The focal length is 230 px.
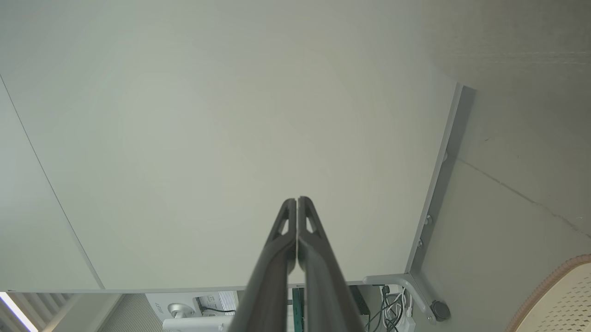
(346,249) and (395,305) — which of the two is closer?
(346,249)

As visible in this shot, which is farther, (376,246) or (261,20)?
(376,246)

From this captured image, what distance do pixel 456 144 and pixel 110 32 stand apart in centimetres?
99.0

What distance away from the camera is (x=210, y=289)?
0.873 meters

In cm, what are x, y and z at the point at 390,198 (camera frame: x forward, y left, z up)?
(74.2, -31.2, -4.3)

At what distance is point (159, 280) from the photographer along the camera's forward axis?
0.832 metres

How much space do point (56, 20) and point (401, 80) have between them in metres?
0.841

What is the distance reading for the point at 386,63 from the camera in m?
0.571

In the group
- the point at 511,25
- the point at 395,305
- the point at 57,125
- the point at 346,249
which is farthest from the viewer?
the point at 395,305

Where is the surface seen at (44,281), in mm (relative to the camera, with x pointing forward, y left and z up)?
(788, 936, -355)

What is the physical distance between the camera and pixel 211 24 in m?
0.512

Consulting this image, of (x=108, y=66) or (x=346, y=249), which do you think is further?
(x=346, y=249)

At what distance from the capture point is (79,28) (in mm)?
487

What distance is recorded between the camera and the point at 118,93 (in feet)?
1.823

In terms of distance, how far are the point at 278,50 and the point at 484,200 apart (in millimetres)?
676

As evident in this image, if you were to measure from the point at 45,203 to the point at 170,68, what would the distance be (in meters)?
0.581

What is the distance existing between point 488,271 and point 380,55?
0.645 m

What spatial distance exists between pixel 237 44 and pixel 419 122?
52.9 cm

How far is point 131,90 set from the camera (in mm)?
556

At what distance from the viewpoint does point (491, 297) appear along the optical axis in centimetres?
58.8

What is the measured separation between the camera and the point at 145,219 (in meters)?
0.716

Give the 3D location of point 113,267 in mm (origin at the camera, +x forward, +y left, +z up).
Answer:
(786, 653, -292)

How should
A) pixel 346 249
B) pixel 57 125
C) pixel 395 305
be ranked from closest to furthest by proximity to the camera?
pixel 57 125
pixel 346 249
pixel 395 305
